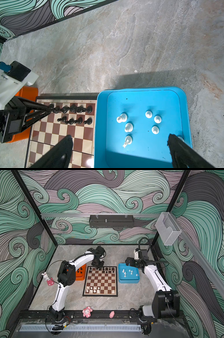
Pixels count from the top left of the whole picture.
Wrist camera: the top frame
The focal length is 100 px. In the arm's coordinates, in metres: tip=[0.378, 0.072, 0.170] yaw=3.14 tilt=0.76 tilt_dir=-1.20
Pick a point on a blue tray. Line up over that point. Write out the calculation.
Blue tray: pixel (102, 119)
Spot straight below the gripper: (139, 121)
Error right in the image ≈ -0.091 m
Error up in the image ≈ 0.004 m
Image right, in the arm's axes = (cos(yaw), sin(yaw)) = (cos(3.14), sin(3.14)) = (-1.000, 0.002)
Image up, in the arm's axes = (-sin(yaw), cos(yaw)) = (-0.002, -1.000)
Move = error right × image right + error up × image up = -0.091 × (-1.000, 0.002) + 0.004 × (-0.002, -1.000) = (0.091, -0.004) m
Target = tip + move = (0.378, 0.072) + (0.091, -0.004) = (0.469, 0.068) m
Distance to move = √(0.091² + (-0.004)²) = 0.091 m
Lined up to begin with (within 0.02 m)? 0.091 ≥ 0.02, so no
